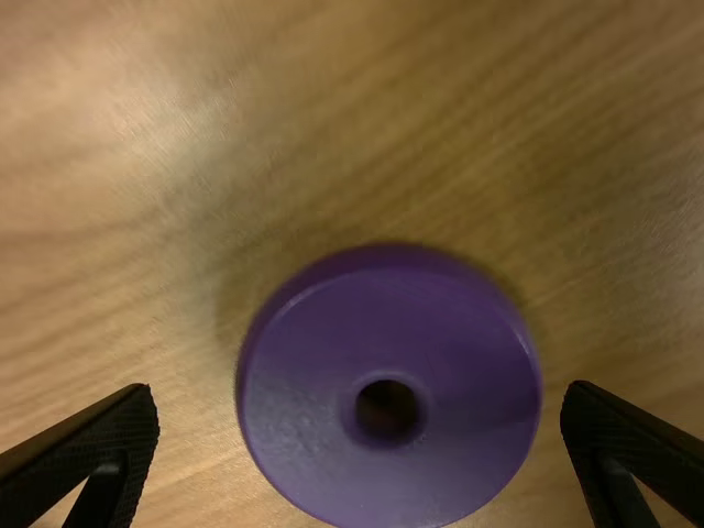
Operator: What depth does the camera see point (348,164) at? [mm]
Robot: 109mm, roughly.
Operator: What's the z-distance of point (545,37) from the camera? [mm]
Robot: It's 101mm away.
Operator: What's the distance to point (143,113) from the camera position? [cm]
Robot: Maybe 10.7cm.
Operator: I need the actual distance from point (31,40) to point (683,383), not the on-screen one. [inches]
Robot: Roughly 7.7in in a straight line.
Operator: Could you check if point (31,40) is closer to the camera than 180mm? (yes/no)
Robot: yes
